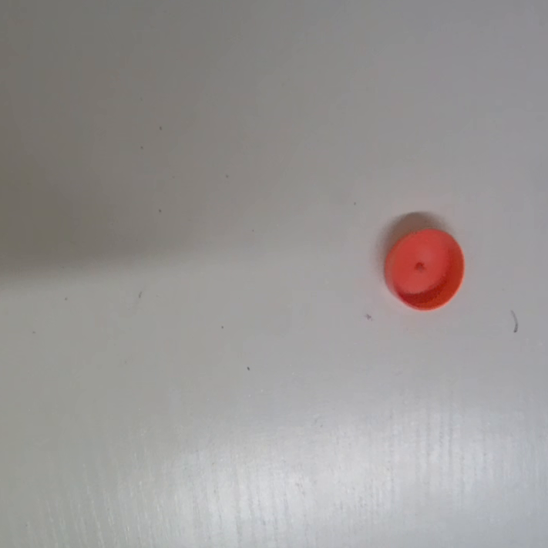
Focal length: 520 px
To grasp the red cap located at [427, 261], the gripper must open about 1.0 inches.
